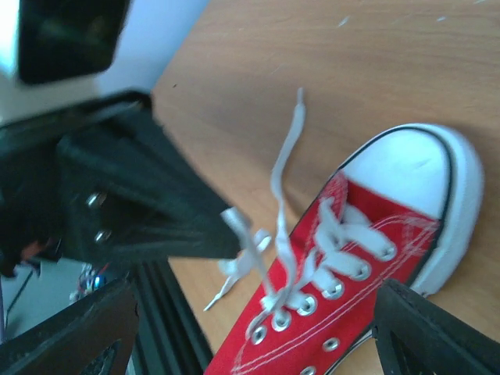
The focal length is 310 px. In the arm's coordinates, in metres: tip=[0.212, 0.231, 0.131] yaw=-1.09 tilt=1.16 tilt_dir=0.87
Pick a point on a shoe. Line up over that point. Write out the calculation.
Shoe: pixel (353, 313)
Spot straight below the gripper: (367, 326)
Gap right in the picture ≈ -0.003 m
Gap up in the picture ≈ 0.006 m
Picture right, in the arm's axes = (cos(yaw), sin(yaw)) = (cos(-1.09), sin(-1.09)) = (0.462, -0.887)
Picture up, in the arm's axes = (-sin(yaw), cos(yaw)) = (0.887, 0.462)
Move = gap right × picture right + gap up × picture up = -0.003 × (0.462, -0.887) + 0.006 × (0.887, 0.462) = (0.004, 0.005) m
Goal = tip + move = (0.212, 0.231) + (0.004, 0.005) = (0.216, 0.236) m
Distance to move = √(0.004² + 0.005²) = 0.006 m
Lined up to begin with (within 0.02 m)? 0.006 < 0.02, so yes
